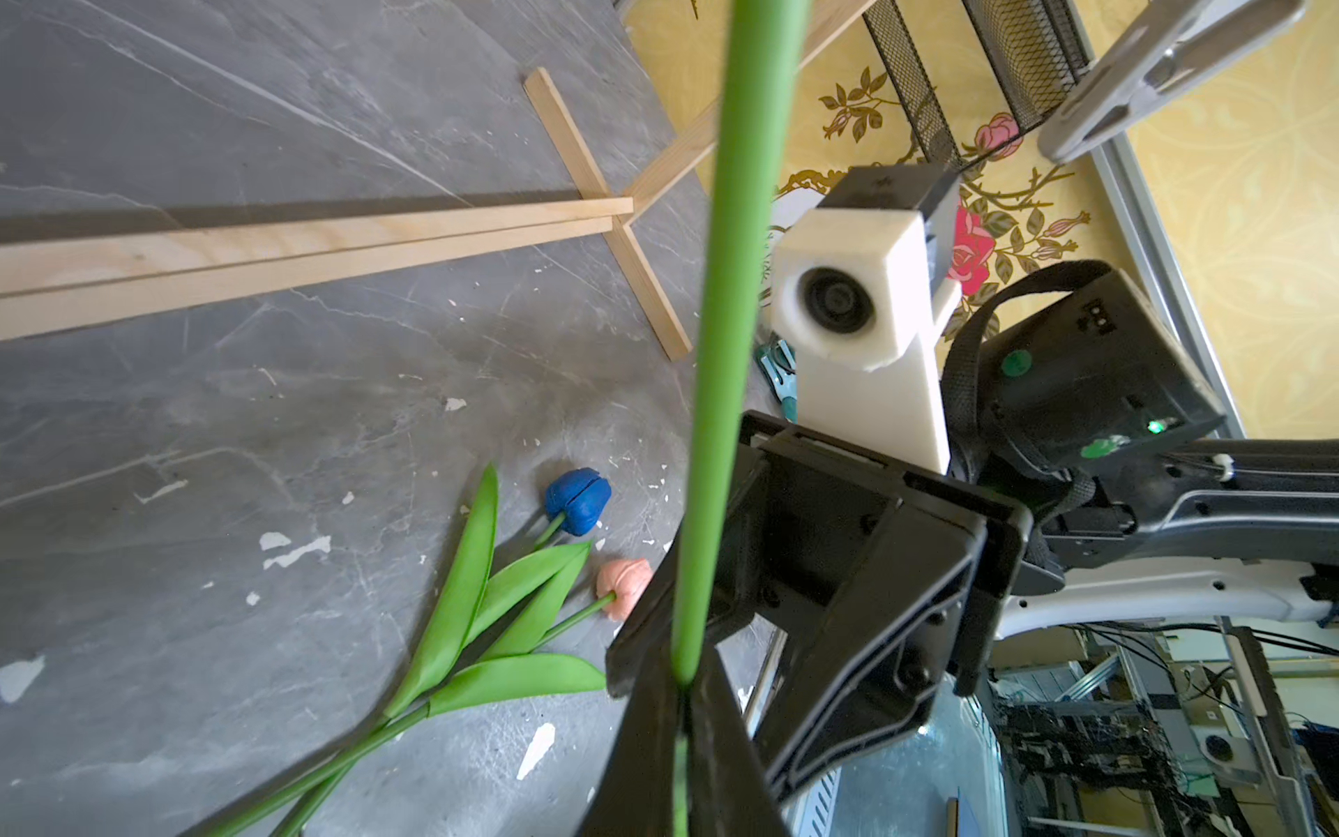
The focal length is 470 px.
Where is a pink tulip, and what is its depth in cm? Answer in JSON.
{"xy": [625, 577], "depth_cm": 29.8}
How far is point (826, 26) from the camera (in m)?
0.31
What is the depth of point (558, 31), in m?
0.51
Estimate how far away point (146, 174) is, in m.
0.20
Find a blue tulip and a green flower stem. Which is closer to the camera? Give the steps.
Blue tulip: at (579, 495), depth ≈ 28.8 cm
Green flower stem: at (383, 734), depth ≈ 19.7 cm
Depths: 19.7 < 28.8
Answer: green flower stem
